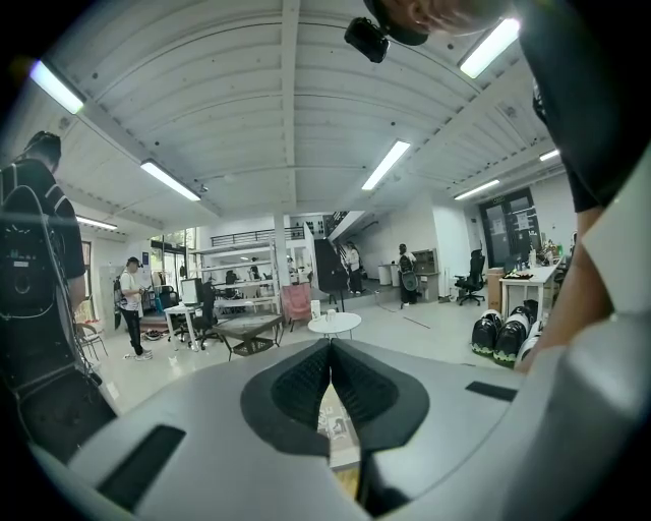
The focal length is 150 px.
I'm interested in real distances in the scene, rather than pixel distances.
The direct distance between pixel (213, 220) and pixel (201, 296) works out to 2.40 meters.
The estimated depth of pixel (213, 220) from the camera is 3.57 meters.
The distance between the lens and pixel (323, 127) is 1.62 meters.
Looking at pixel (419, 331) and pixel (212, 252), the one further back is pixel (212, 252).
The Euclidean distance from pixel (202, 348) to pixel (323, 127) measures 3.95 meters.
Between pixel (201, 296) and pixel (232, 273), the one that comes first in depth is pixel (201, 296).
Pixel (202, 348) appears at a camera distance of 2.06 meters.
